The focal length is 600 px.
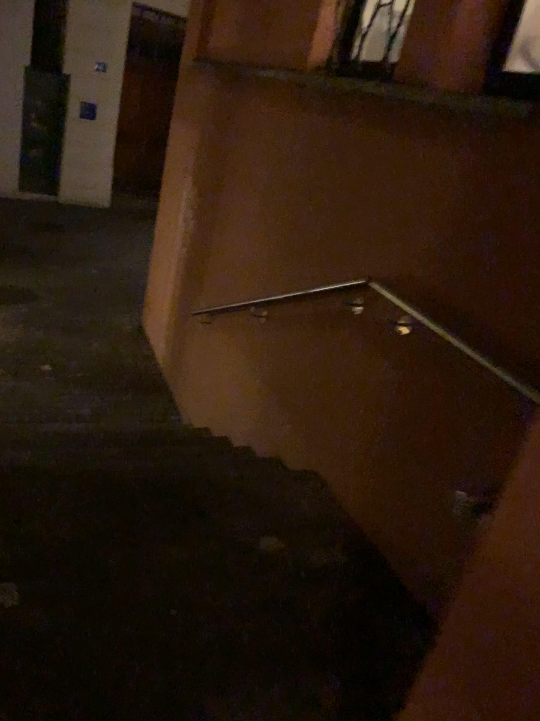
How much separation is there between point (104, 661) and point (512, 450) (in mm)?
1125

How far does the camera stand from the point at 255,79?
3422mm

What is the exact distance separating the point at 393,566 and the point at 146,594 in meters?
0.83

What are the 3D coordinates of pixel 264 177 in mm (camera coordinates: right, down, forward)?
(-26, -961, 3291)

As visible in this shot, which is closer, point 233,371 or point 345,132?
point 345,132

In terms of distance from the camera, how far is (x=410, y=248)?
206 centimetres

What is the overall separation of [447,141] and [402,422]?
0.93 m

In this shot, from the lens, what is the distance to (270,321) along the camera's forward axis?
3096mm

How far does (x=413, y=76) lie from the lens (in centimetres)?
229

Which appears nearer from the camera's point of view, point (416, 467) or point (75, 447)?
point (416, 467)

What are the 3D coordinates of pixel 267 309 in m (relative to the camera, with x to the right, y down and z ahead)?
(-0.01, -0.22, 3.12)

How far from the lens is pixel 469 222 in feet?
5.90

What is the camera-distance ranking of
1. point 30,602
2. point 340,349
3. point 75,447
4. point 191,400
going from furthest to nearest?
point 191,400 > point 75,447 > point 340,349 > point 30,602

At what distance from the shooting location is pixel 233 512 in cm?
221

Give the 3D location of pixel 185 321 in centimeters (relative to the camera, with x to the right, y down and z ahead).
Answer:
(-61, -23, 440)

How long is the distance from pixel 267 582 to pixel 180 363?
2776 mm

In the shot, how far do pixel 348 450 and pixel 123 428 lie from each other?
174cm

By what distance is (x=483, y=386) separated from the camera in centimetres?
169

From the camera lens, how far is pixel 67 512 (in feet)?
6.63

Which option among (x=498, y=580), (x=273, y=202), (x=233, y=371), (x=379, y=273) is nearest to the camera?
(x=498, y=580)

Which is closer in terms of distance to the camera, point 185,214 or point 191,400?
point 191,400

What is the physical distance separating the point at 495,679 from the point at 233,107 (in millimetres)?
3629

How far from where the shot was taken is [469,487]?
1.66 metres
